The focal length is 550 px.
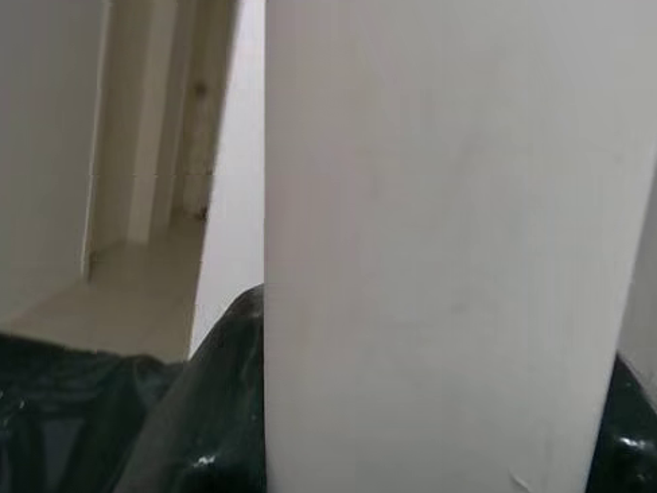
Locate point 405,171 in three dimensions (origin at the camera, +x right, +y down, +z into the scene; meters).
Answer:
(0.008, -0.007, 0.054)

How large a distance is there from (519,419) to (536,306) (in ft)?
0.04

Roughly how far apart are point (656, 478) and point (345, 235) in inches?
1.58

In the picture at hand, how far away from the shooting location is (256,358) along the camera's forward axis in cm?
6.3

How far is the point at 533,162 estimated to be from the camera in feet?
0.17

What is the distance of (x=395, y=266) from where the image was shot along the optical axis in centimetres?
5.5

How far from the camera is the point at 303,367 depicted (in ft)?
0.19

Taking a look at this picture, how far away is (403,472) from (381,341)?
0.01 metres

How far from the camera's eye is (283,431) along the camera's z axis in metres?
0.06

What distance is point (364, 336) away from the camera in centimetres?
5.6

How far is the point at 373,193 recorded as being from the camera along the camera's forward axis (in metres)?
0.05

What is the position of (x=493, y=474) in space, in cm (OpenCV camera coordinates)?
(1.7, 2.4, 5.7)

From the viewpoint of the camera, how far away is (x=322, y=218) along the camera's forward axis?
0.184 ft

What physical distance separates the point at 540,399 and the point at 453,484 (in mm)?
13
